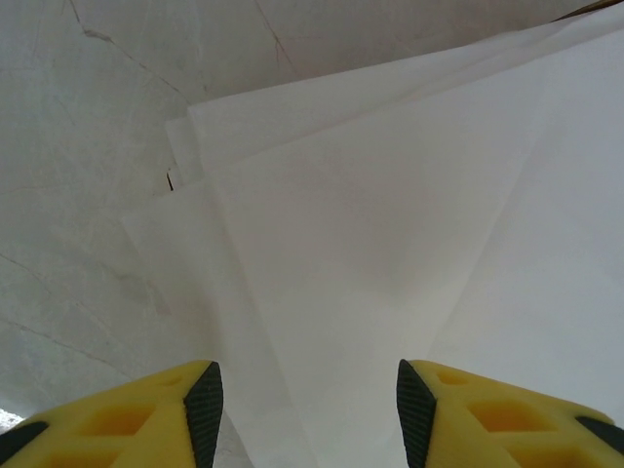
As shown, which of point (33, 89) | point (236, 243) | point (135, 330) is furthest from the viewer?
point (135, 330)

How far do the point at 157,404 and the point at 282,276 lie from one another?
1.53 inches

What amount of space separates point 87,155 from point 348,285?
4.14 inches

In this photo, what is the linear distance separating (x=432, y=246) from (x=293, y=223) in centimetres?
4.4

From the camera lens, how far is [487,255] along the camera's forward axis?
0.12 meters

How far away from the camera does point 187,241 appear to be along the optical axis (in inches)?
3.41

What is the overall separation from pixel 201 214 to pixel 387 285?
54 millimetres

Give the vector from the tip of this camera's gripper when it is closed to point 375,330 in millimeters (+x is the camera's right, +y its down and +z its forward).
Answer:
(19, -8, 16)

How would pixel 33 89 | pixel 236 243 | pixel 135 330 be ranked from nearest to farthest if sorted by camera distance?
pixel 236 243
pixel 33 89
pixel 135 330

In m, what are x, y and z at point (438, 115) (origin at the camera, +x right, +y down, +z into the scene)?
(0.035, -0.032, 0.102)

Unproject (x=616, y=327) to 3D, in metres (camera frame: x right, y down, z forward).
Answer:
(0.117, 0.035, 0.143)

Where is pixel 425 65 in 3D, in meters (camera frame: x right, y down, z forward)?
(0.032, -0.045, 0.102)

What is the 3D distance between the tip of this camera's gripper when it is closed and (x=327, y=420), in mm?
26

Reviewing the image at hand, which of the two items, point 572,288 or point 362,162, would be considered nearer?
point 362,162

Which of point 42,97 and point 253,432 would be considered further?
point 42,97

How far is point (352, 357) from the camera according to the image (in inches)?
4.24

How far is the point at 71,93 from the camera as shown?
131mm

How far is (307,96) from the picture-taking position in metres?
0.09

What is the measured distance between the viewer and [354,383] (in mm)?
110

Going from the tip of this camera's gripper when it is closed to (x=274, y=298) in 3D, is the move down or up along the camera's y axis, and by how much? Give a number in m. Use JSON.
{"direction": "up", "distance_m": 0.019}

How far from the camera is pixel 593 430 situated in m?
0.06

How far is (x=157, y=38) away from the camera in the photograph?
13.5 cm

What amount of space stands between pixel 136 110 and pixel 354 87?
86 millimetres

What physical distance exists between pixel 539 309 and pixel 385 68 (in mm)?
96

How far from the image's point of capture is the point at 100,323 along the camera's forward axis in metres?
0.15

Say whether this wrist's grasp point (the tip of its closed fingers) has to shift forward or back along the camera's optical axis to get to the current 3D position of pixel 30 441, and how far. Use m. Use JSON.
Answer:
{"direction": "back", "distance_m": 0.035}

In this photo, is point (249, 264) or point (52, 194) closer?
point (249, 264)
